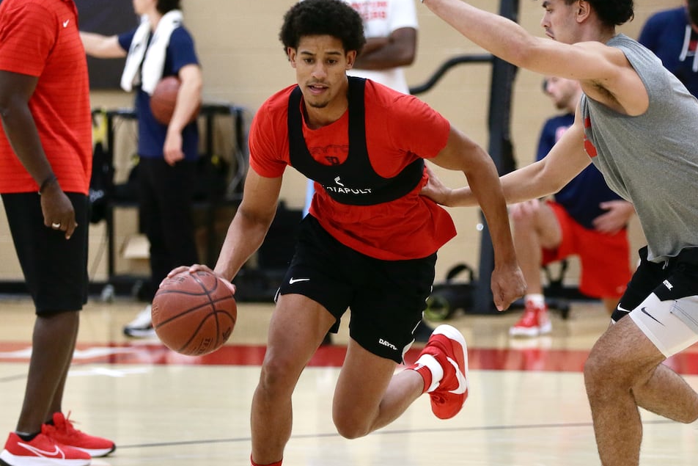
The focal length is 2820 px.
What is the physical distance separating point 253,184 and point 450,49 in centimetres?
1074

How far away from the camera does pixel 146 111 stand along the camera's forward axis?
14.5m

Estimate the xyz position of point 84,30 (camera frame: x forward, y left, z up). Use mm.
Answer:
(18391, 1722, 1318)

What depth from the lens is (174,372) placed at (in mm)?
12571

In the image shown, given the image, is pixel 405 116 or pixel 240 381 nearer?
pixel 405 116

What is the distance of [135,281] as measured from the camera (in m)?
17.7

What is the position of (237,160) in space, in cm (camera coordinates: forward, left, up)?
(1792, 71, 46)

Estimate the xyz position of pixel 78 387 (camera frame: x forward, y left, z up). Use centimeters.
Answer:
(1177, 113, -64)

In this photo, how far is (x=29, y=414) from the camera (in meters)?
8.68

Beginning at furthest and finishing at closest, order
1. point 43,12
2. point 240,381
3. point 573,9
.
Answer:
point 240,381, point 43,12, point 573,9

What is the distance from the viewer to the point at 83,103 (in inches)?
350

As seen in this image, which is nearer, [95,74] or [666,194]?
[666,194]

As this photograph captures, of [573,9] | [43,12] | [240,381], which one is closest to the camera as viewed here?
[573,9]

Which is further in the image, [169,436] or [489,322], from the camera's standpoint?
[489,322]

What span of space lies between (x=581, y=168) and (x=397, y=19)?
19.6 feet

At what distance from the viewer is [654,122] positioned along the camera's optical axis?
650cm

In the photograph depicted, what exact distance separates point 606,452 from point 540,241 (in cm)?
825

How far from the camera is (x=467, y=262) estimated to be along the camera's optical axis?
58.4 feet

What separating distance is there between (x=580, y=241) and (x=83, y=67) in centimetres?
629

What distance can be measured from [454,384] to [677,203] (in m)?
1.75

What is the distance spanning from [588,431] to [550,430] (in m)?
0.13

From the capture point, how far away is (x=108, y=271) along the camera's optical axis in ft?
59.2

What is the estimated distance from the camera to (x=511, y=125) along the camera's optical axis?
1756 centimetres
